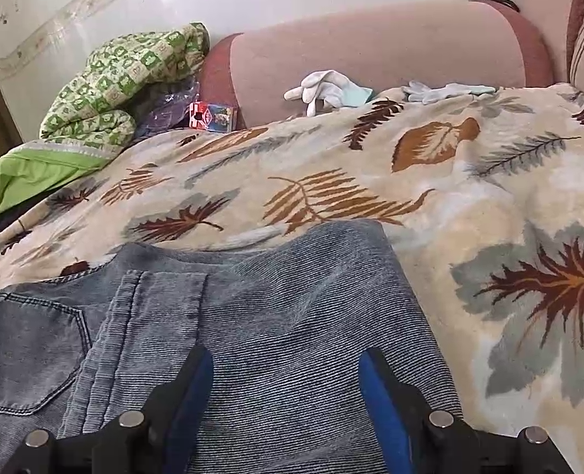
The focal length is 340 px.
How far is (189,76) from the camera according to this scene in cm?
73.0

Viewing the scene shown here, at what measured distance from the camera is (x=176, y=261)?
26.5 centimetres

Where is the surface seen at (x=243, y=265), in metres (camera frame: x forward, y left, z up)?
(0.219, 0.031, -0.019)

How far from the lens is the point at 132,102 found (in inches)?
27.57

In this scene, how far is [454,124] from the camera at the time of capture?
0.420 m

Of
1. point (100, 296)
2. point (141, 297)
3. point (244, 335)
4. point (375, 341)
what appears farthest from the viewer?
point (100, 296)

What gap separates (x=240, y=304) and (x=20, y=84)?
4.730 feet

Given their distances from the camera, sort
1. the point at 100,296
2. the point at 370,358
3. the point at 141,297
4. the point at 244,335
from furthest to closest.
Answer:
1. the point at 100,296
2. the point at 141,297
3. the point at 244,335
4. the point at 370,358

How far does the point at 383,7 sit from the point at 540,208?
2.000 feet

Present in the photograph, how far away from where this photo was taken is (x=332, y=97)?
1.993 feet

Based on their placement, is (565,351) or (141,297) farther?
(141,297)

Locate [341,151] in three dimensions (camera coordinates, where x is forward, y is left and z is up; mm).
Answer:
(417, -62, 109)

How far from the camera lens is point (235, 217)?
0.338 m

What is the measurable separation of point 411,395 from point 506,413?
0.077 m

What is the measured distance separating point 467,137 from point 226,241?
0.315 metres

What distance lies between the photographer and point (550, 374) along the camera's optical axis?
0.391 feet

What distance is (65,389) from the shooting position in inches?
6.60

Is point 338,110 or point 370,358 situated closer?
point 370,358

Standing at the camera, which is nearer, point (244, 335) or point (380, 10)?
point (244, 335)

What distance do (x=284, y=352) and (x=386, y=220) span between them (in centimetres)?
15.2

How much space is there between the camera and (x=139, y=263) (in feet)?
0.874

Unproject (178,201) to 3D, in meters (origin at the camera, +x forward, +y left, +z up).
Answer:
(0.413, 0.144, 0.046)

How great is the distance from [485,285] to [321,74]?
545 millimetres
